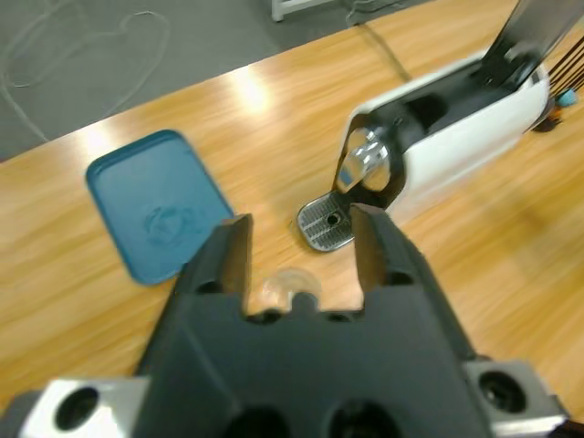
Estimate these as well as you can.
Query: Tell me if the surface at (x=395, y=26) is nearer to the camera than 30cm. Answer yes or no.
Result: no
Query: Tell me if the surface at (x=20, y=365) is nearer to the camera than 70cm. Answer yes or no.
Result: yes
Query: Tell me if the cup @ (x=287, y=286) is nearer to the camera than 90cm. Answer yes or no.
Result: yes
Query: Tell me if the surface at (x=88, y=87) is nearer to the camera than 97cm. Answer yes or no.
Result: no
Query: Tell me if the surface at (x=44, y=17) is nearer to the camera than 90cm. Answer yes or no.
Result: no
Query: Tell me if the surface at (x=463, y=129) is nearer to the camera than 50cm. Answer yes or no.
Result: yes
